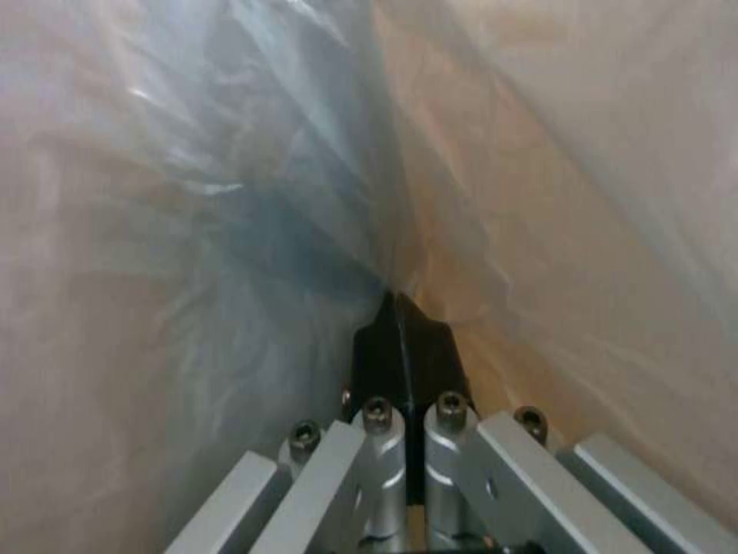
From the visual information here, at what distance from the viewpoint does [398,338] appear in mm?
117
